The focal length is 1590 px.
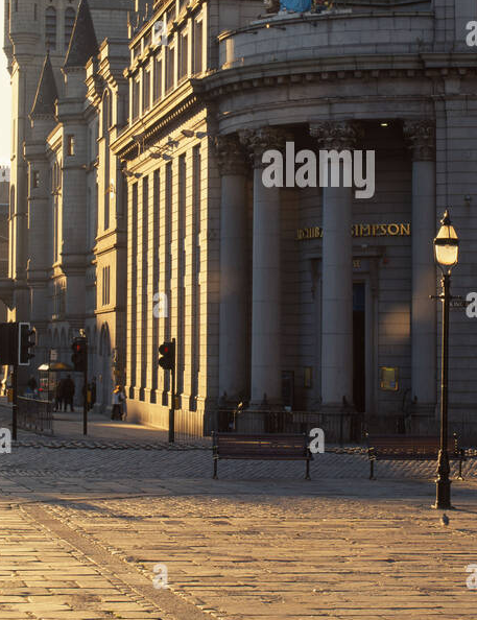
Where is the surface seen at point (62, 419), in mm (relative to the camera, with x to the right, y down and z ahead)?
(-7862, 4848, 71942)

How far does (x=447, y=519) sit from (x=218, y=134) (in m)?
30.7

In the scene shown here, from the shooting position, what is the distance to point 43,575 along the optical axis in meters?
16.5

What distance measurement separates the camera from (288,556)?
1839 cm

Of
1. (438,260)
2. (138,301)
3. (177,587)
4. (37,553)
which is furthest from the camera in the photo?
(138,301)

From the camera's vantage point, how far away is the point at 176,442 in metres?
49.8

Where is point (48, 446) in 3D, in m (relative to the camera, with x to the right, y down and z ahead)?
(-5.37, 3.84, 45.68)

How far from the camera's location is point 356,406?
4897 cm

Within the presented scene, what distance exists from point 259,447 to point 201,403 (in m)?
20.4

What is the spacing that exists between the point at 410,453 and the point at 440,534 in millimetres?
13410

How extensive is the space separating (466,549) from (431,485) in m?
11.4

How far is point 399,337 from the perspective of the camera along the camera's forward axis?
48598 millimetres

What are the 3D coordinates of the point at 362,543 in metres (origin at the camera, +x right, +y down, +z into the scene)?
(1.56, 2.92, 20.05)

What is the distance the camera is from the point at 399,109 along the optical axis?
45691mm

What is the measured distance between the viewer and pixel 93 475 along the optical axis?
109 ft

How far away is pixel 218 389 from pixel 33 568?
3566cm

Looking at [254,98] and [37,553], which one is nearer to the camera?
[37,553]

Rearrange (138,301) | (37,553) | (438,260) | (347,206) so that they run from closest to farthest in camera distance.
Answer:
(37,553) < (438,260) < (347,206) < (138,301)

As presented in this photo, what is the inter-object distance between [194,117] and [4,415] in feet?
87.3

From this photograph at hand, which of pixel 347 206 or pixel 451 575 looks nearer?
pixel 451 575

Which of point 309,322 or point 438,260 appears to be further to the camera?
point 309,322

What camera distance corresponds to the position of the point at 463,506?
25.9m

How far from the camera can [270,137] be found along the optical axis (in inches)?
1937
